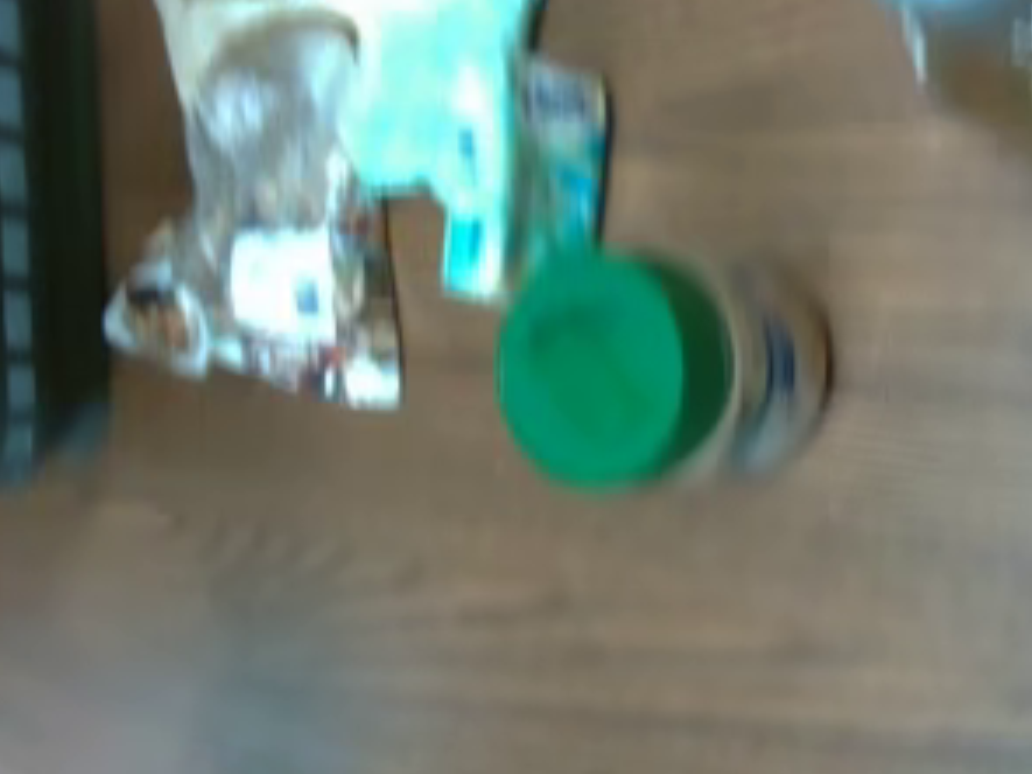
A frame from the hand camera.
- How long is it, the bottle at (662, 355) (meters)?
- I'd guess 0.099 m.
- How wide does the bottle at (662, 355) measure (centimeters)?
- Somewhere near 5.8 cm.
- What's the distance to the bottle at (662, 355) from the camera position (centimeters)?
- Approximately 29.1 cm.
